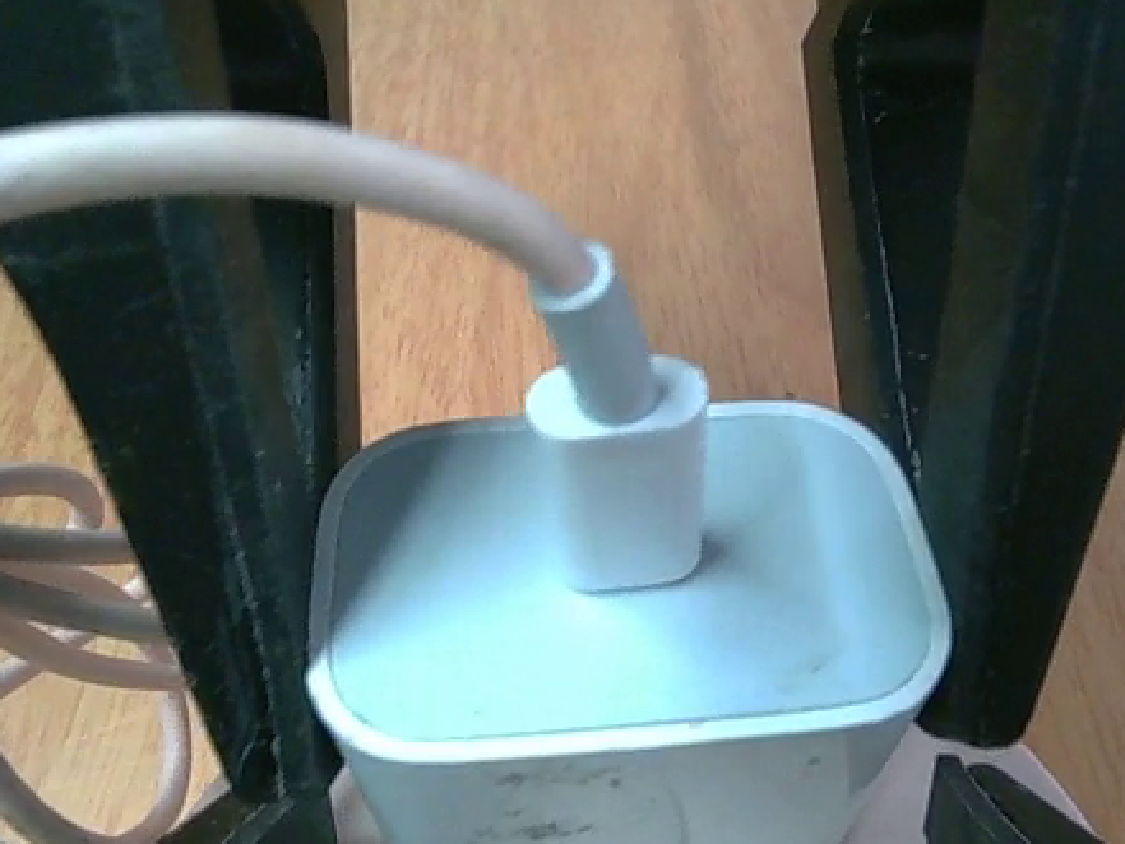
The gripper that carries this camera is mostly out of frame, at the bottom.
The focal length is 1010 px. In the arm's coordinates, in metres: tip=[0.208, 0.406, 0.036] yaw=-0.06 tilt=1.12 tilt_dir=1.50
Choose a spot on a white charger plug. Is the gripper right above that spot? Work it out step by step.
White charger plug: pixel (628, 631)
Spot straight below the gripper: (626, 825)
Error right in the image ~ -0.001 m
Error up in the image ~ 0.000 m
Image right, in the arm's axes = (cos(yaw), sin(yaw)) = (cos(-0.06), sin(-0.06)) = (0.998, -0.060)
Image up, in the arm's axes = (-sin(yaw), cos(yaw)) = (0.060, 0.998)
Move = error right * image right + error up * image up = -0.001 * (0.998, -0.060) + 0.000 * (0.060, 0.998) = (-0.001, 0.000) m
New position = tip + move = (0.208, 0.406) + (-0.001, 0.000) = (0.207, 0.406) m
Distance to move = sqrt((-0.001)**2 + 0.000**2) = 0.001 m
Lined up (within 0.02 m)? 0.001 < 0.02, so yes
